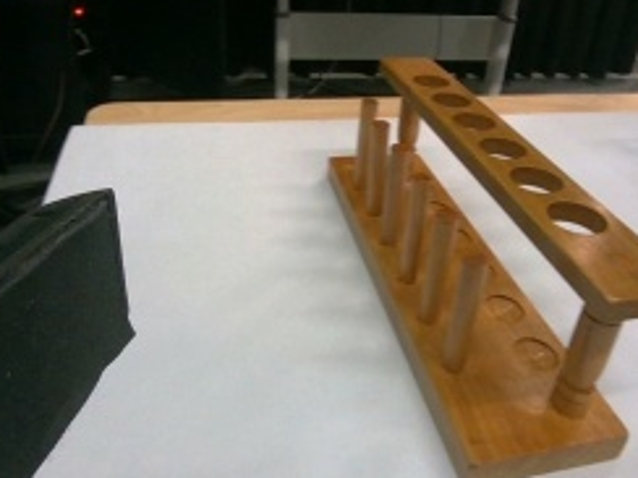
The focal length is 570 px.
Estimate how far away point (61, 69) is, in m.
1.360
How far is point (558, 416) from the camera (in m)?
0.222
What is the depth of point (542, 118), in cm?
53.2
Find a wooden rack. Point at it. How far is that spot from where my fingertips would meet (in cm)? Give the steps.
Where the fingertips would meet: at (396, 229), depth ≈ 11.4 cm
Wooden rack: at (526, 419), depth ≈ 22.0 cm
Ahead = object depth - fingertip depth = 22.0 - 11.4 = 10.6 cm
Right of the fingertips ≈ 6.0 cm
Down from the fingertips ≈ 8.1 cm
Straight-line distance = √(ahead² + right² + down²) = √(10.6² + 6.0² + 8.1²) = 14.6 cm
